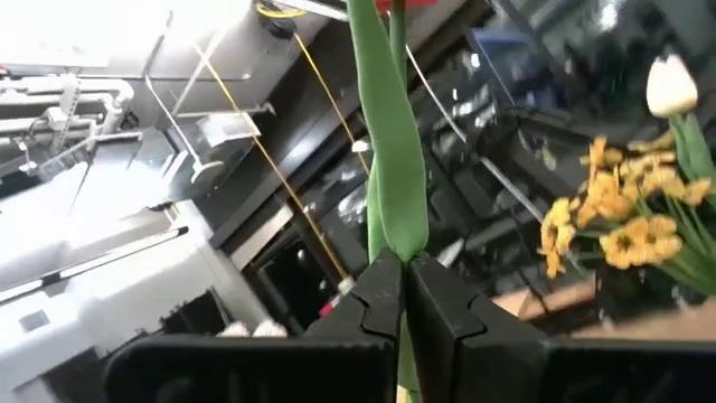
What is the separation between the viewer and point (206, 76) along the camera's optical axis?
3.256 metres

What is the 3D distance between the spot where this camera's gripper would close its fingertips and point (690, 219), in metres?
0.308

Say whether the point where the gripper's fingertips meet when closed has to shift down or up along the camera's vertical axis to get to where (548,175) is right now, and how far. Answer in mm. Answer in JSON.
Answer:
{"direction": "up", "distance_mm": 72}

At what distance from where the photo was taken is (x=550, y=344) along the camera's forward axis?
0.035 m

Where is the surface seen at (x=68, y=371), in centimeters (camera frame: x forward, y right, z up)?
(321.1, -262.5, -148.7)

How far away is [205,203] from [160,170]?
3.666 feet

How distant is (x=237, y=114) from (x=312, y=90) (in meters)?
0.823

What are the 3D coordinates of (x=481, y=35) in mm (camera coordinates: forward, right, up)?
(989, 331, 467)

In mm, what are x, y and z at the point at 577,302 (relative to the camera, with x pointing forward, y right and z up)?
(683, 412, -186)

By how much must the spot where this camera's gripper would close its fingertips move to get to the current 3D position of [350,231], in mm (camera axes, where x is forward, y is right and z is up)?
(3911, -128, -268)

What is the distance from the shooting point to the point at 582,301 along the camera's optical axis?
0.678 metres

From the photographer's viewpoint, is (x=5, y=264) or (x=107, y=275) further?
(x=107, y=275)

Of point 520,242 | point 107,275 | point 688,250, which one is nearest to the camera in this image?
point 688,250

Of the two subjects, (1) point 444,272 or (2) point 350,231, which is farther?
(2) point 350,231

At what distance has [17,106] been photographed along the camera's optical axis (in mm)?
2282

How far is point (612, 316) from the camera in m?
0.598

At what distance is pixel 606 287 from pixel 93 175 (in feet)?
11.638

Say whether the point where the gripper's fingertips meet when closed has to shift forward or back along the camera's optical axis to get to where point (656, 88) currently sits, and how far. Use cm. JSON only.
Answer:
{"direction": "forward", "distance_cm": 20.2}

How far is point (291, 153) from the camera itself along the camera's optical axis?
392.0cm

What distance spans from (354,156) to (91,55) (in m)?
2.289

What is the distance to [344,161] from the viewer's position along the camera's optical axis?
151.48 inches

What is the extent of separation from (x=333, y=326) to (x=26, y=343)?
4442 millimetres

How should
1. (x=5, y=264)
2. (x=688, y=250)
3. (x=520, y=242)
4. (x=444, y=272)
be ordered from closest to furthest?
(x=444, y=272), (x=688, y=250), (x=520, y=242), (x=5, y=264)

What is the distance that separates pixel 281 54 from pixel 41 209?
247.3cm

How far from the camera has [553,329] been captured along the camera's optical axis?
2.230ft

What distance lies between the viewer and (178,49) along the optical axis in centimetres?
289.2
